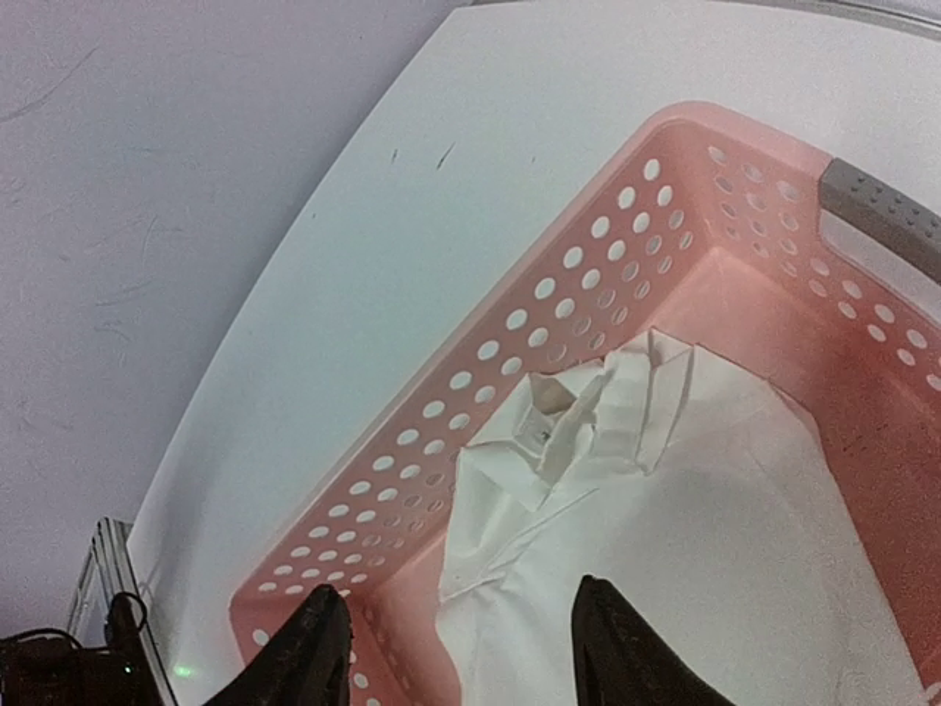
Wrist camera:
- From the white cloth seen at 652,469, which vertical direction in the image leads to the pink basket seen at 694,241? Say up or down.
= up
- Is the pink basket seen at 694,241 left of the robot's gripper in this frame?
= nope
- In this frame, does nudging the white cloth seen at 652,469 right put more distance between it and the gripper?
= yep
